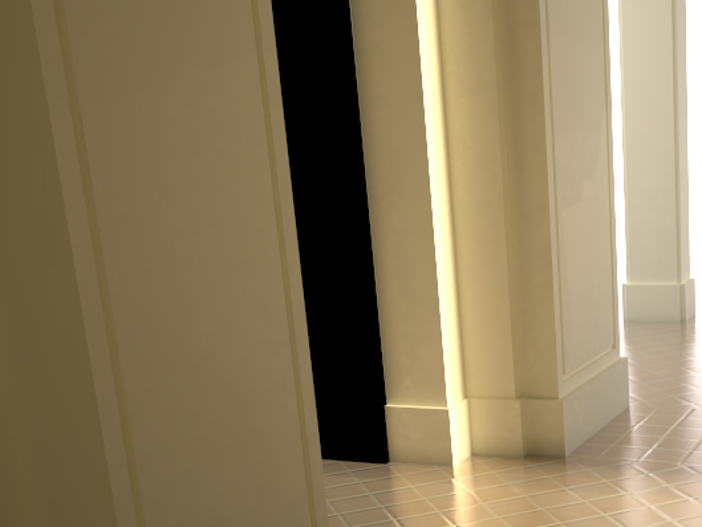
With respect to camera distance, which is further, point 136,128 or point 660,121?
point 660,121

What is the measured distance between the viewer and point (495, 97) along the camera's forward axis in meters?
8.11

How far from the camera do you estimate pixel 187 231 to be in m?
4.82

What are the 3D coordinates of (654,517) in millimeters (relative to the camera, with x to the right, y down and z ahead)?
(1851, 1529, 6841)

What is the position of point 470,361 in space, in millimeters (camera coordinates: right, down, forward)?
(871, 712, 8496)

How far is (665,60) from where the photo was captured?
41.8 ft

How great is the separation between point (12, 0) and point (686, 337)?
365 inches

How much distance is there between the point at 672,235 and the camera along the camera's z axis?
12.9 m

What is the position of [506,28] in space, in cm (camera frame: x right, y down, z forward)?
(105, -156, 810)

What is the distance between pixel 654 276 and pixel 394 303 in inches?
222

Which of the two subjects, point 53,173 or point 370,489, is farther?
point 370,489

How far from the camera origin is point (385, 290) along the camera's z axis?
8.43 metres

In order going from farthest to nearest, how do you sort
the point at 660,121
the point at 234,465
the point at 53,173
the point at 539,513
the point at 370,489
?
the point at 660,121 > the point at 370,489 > the point at 539,513 > the point at 234,465 > the point at 53,173

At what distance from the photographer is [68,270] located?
430 centimetres

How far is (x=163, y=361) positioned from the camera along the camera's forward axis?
184 inches

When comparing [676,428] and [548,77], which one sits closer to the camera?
[548,77]

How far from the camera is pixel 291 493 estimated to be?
5.38 meters

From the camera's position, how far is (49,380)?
14.6ft

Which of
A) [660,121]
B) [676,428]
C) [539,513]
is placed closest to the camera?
[539,513]

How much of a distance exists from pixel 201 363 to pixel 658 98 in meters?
9.17

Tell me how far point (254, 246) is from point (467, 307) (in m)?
3.51

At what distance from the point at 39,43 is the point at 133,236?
754 millimetres

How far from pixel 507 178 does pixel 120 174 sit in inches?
166
